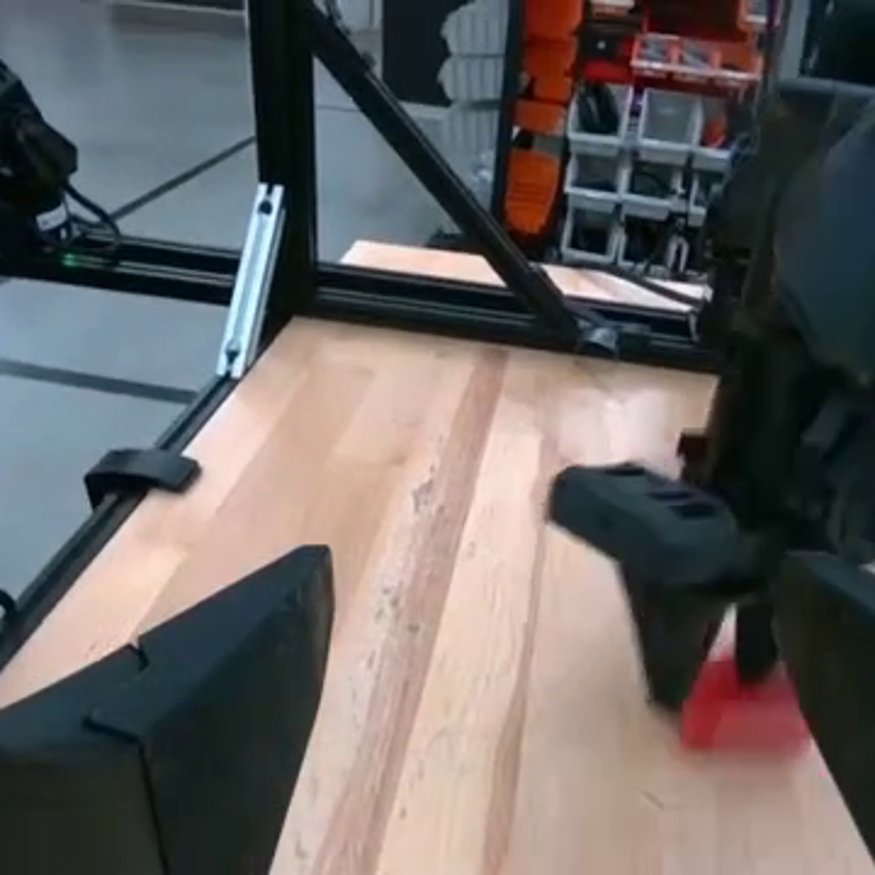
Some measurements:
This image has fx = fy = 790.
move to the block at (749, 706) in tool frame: Right by 10.6 cm, down by 16.4 cm, forward by 17.4 cm
